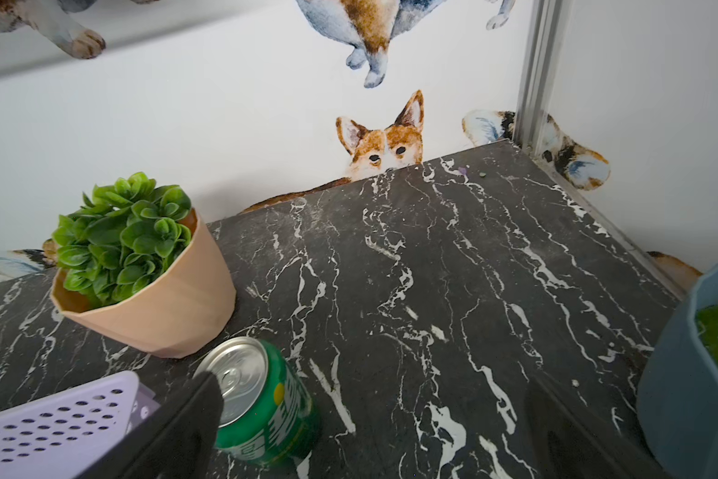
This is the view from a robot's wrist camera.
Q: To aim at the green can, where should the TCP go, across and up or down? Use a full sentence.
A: In its own frame, the gripper should go toward the green can by 70 mm to the left and 123 mm down.
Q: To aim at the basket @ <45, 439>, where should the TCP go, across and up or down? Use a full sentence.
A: In its own frame, the gripper should go toward the basket @ <45, 439> by 276 mm to the left and 187 mm down.
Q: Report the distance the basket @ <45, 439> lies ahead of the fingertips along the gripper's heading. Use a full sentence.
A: The approach depth from the fingertips to the basket @ <45, 439> is about 86 mm.
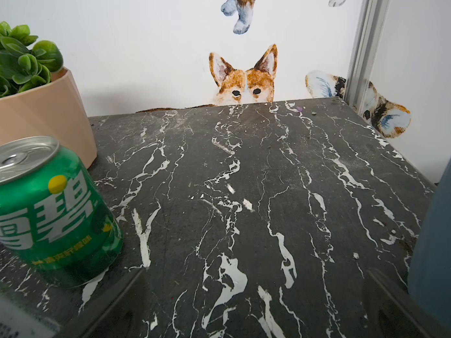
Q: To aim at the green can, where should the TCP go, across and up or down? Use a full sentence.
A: In its own frame, the gripper should go toward the green can by 145 mm to the left and 2 mm up.
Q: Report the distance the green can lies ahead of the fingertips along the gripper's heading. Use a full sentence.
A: The approach depth from the fingertips to the green can is about 50 mm.
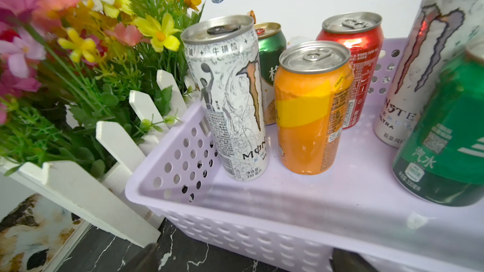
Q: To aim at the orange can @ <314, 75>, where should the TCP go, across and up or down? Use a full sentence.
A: In its own frame, the gripper should go toward the orange can @ <314, 75> by 52 mm to the right and 73 mm up.
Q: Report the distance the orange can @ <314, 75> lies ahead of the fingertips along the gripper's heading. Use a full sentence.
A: The approach depth from the fingertips to the orange can @ <314, 75> is about 91 mm.
